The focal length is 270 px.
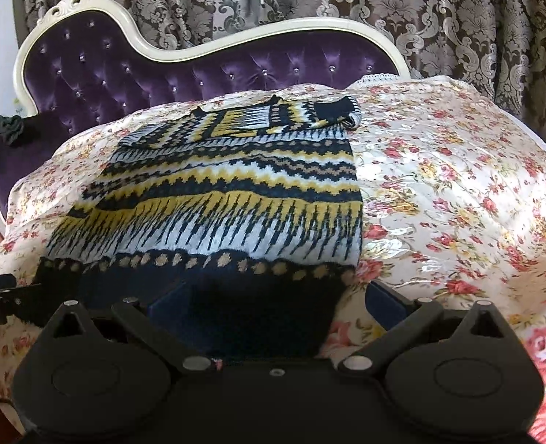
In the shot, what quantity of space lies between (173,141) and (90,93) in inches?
23.15

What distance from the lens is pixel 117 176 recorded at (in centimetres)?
35.6

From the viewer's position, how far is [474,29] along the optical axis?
0.420 metres

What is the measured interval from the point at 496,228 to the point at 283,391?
301 millimetres

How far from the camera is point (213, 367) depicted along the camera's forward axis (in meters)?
0.055

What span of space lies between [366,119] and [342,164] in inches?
6.54

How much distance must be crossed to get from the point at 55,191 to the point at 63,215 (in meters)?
0.187

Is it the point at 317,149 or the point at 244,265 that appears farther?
the point at 317,149

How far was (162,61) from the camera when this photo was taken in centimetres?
68.5

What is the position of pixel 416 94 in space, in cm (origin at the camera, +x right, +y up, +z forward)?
(32.1, 28.7, 50.3)

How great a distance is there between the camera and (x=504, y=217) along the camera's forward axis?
236mm

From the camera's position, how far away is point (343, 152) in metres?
0.321

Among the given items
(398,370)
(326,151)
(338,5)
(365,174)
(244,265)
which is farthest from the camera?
(338,5)

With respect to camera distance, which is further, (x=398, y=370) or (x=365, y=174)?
(x=365, y=174)

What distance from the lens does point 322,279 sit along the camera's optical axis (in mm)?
179

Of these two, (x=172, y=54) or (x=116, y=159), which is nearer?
(x=116, y=159)

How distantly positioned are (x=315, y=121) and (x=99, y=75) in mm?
748

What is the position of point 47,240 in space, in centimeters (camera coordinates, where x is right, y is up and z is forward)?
(-28.2, -2.3, 25.4)

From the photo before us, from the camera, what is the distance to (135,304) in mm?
87

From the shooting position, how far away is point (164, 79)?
2.296ft

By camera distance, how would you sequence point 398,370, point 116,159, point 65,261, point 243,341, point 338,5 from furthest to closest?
point 338,5 → point 116,159 → point 65,261 → point 243,341 → point 398,370

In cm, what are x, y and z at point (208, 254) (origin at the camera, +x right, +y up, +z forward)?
(-5.0, -2.5, 20.6)

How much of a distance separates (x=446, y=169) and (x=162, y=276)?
0.331 meters
